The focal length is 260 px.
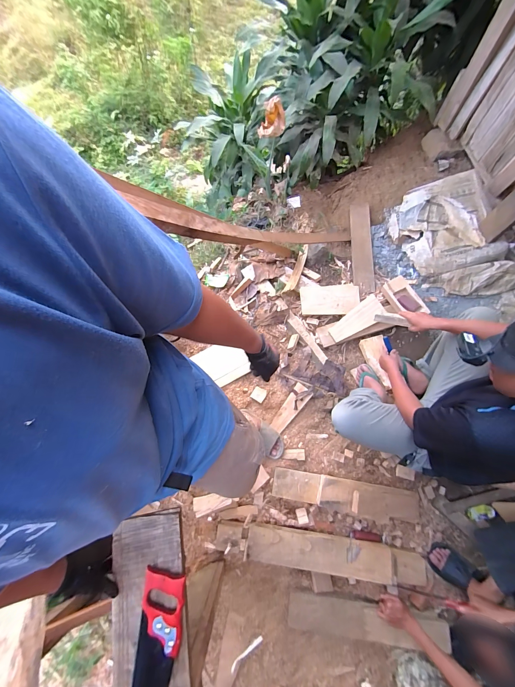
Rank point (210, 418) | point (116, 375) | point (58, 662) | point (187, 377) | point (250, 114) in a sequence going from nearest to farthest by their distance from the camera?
1. point (116, 375)
2. point (187, 377)
3. point (210, 418)
4. point (58, 662)
5. point (250, 114)

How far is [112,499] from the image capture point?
268mm

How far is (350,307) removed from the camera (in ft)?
4.79

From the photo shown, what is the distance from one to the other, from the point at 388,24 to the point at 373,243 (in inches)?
42.66

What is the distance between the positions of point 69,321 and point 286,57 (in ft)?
8.70

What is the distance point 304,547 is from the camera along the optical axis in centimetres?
102.7

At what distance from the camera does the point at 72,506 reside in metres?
0.21

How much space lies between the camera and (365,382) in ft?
4.26

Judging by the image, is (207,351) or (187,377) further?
(207,351)

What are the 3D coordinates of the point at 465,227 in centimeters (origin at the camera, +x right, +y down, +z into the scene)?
(112.4, -62.9, 140.1)

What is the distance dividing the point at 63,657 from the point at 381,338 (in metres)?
2.34

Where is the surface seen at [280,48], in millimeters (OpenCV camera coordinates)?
(159, -2059, 1811)

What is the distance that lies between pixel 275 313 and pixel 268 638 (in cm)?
146.3

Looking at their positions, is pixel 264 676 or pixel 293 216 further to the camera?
pixel 293 216

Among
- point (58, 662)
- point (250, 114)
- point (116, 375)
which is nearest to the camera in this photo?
point (116, 375)

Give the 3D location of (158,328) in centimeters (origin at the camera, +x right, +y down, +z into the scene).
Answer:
(-11.9, -1.8, 31.4)

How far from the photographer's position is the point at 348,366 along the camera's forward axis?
1.42m

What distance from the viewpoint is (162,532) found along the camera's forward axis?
0.61m

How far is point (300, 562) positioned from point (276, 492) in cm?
25.1

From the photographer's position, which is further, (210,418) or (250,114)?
(250,114)

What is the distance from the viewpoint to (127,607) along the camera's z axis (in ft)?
1.83

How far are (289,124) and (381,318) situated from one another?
1657mm

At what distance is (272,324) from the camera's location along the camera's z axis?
1547 mm
